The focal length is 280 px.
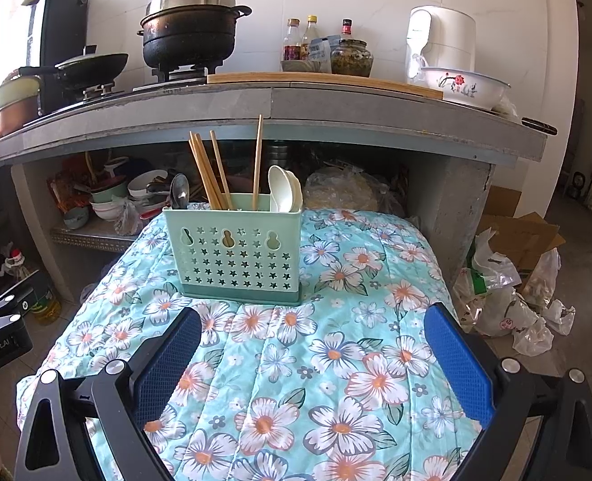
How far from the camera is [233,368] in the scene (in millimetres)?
301

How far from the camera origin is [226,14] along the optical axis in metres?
0.530

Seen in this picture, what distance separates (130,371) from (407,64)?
921mm

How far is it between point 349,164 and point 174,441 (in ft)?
2.337

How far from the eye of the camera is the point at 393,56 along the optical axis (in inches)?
31.74

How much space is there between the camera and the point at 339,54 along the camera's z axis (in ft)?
2.197

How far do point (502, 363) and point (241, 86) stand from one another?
508 mm

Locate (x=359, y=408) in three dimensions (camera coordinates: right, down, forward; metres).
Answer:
(0.066, 0.183, 0.253)

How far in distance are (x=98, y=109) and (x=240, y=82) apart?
0.348m

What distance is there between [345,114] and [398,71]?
0.631 metres

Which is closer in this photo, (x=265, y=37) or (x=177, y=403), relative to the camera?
(x=177, y=403)

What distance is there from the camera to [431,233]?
0.624 metres

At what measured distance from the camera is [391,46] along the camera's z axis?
30.89 inches

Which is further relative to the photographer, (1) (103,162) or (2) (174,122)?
(1) (103,162)

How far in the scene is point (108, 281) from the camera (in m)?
0.407

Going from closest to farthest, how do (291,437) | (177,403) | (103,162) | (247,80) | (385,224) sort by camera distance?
(291,437) → (177,403) → (247,80) → (385,224) → (103,162)

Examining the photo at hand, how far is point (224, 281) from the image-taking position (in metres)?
0.384

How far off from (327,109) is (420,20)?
1.637ft

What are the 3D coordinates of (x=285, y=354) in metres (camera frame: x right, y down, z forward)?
(-0.014, 0.140, 0.318)

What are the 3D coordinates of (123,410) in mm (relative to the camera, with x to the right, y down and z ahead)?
(-46, 45, 53)

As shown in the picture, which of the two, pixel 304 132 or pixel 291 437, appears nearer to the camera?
pixel 291 437

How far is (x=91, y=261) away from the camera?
103.3 cm

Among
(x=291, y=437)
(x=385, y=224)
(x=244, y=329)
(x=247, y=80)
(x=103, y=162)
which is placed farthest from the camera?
(x=103, y=162)
